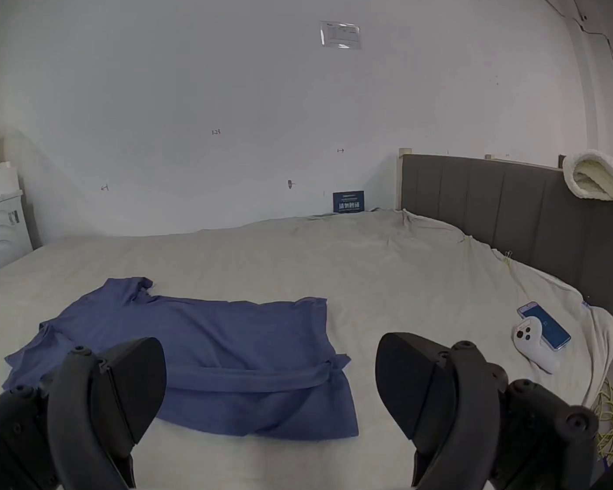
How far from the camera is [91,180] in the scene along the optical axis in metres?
0.94

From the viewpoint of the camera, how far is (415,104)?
3.903ft

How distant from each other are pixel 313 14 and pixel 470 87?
1.12 m

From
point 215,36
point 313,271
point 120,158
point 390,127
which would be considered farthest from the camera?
point 390,127

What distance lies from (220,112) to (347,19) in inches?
34.14

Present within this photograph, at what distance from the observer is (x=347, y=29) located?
970 mm

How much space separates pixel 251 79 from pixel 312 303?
1.05 m

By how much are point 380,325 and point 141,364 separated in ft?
1.51

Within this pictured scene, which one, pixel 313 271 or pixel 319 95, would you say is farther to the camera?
pixel 319 95

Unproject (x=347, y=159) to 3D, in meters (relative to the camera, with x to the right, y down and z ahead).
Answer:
(0.219, -0.434, 1.216)

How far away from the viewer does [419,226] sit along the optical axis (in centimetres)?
91.7

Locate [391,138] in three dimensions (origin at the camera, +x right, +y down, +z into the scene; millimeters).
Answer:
(474, -564, 1228)

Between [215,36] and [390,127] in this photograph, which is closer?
[215,36]

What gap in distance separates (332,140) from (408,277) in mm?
824

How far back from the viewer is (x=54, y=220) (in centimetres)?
93.8

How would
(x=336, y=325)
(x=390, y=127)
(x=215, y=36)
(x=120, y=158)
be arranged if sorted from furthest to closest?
(x=390, y=127)
(x=120, y=158)
(x=215, y=36)
(x=336, y=325)

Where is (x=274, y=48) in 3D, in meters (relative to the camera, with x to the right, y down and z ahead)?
(-0.128, -0.944, 0.945)

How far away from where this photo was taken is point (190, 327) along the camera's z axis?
44.9 cm

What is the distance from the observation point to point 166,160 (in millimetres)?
1017

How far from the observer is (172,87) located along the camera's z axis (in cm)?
90.0

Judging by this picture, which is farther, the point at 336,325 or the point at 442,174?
the point at 442,174

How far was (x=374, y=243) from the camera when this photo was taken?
84.0cm

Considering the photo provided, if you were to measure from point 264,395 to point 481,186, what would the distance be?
2.798 feet
